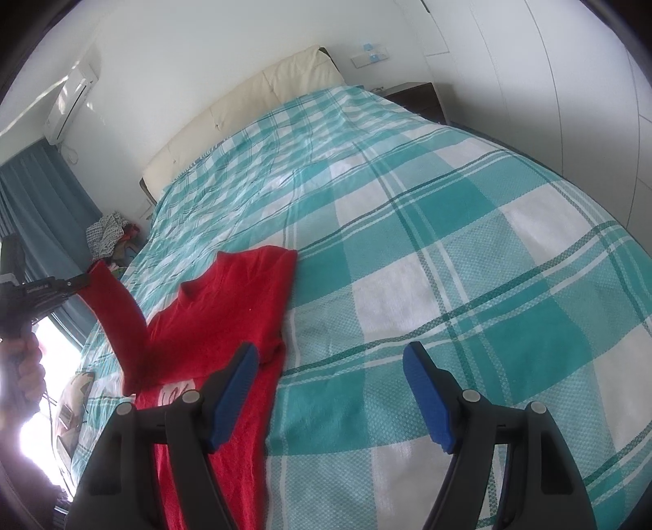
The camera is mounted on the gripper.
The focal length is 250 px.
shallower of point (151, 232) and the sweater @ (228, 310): The sweater @ (228, 310)
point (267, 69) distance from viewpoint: 112 cm
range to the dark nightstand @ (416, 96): 112 cm
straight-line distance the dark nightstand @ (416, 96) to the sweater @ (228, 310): 152 cm
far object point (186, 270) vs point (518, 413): Point (186, 270)
